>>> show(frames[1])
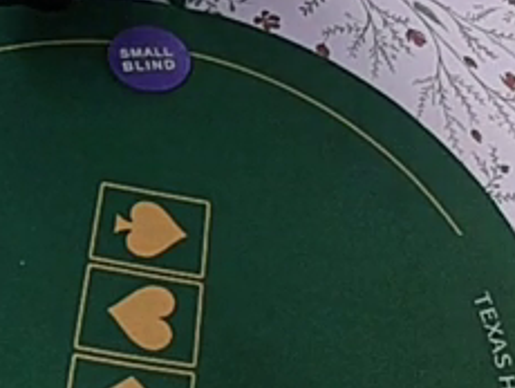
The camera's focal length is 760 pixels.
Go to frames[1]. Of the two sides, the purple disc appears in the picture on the left.
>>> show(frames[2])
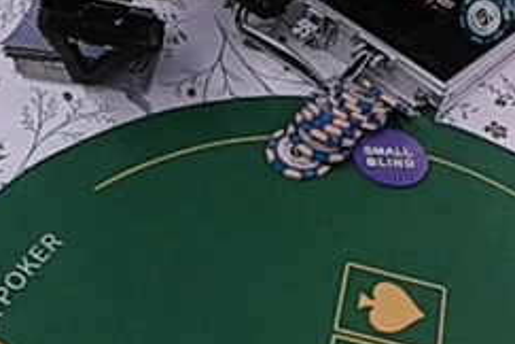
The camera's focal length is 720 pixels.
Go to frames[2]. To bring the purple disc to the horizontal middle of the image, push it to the left.
